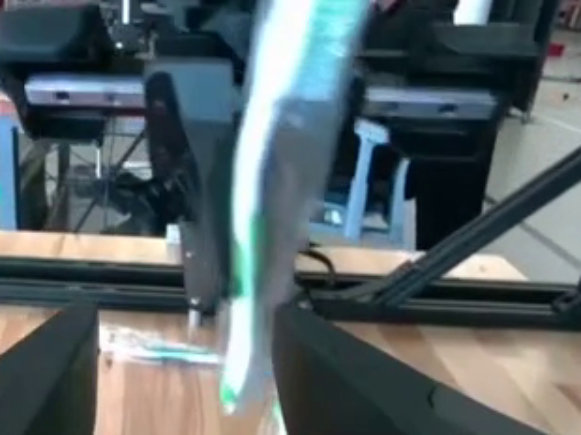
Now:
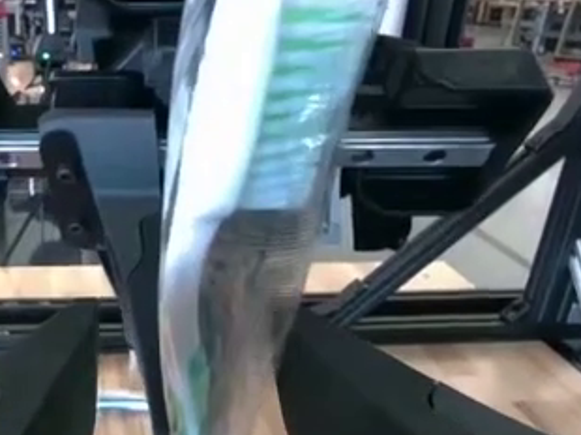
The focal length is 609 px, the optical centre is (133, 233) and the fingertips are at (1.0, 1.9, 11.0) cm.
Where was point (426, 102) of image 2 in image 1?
[446, 67]
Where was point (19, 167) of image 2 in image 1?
[120, 106]
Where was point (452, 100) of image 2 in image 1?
[467, 65]
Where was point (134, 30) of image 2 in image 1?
[217, 3]
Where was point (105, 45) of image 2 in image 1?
[195, 13]
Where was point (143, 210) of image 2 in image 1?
[219, 133]
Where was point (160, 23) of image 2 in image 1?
out of view
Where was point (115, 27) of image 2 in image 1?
out of view
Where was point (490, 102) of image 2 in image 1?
[498, 68]
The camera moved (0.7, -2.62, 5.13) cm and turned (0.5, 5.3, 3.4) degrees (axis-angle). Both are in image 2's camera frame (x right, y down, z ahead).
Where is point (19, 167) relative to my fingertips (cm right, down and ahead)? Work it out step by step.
Same point in image 1: (120, 106)
Lens distortion: small
Corrected for the turn = (120, 106) rotated by (-0.5, -5.3, -3.4) degrees = (56, 113)
Disparity in y = 113 - 167 = -54 px
Pixels from centre = 113 - 233 = -120 px
Depth = (focal length * move down - pixels from centre * move ahead) / disparity = (609 * (-2.62) - (-120) * 5.13) / (-54) = (-1595.58 - (-615.6)) / (-54) = -979.98 / (-54) = 18.1 cm
Right of the camera = (x - centre x) * depth / focal length = (19 - 133) * 18.1 / 609 = -3.4 cm
Down from the camera = (y - centre y) * depth / focal length = (167 - 233) * 18.1 / 609 = -2.0 cm
From the fingertips = (right, down, depth) - fingertips = (-3.4, -2.0, 18.1) - (1.0, 1.9, 11.0) = (-4.4, -3.9, 7.1) cm
If I closed now, would that point be between the fingertips? no
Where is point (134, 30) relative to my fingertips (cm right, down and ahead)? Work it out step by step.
Same point in image 1: (217, 3)
Lens distortion: small, but the shift is too small to rely on once the turn is undone
Estimated depth ≈ 16.6 cm
Right of the camera = (x - centre x) * depth / focal length = (134 - 133) * 16.6 / 609 = 0.0 cm
Down from the camera = (y - centre y) * depth / focal length = (30 - 233) * 16.6 / 609 = -5.5 cm
From the fingertips = (right, down, depth) - fingertips = (0.0, -5.5, 16.6) - (1.0, 1.9, 11.0) = (-1.0, -7.4, 5.6) cm
If I closed now, would that point be between the fingertips? no
